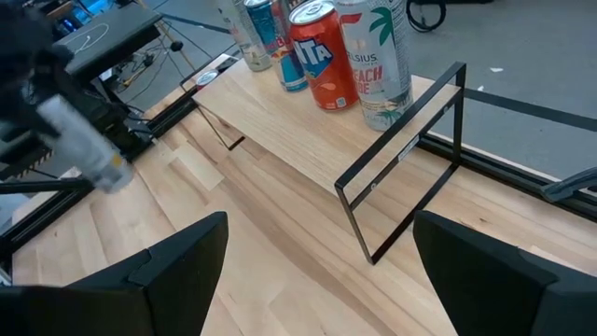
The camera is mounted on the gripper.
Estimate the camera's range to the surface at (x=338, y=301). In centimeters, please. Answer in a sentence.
Looking through the camera, the surface at (x=338, y=301) is about 38.8 cm away.
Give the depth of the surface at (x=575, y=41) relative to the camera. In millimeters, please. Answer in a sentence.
In camera coordinates, the surface at (x=575, y=41) has a depth of 1611 mm.
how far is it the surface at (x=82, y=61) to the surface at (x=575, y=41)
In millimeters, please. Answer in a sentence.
Taking depth into account, the surface at (x=82, y=61) and the surface at (x=575, y=41) are 2325 mm apart.
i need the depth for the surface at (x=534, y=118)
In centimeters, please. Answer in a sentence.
The range from the camera to the surface at (x=534, y=118) is 142.0 cm.
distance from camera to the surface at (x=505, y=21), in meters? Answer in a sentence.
Along the camera's viewing axis, the surface at (x=505, y=21) is 1.906 m out.
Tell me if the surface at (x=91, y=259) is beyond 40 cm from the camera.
yes
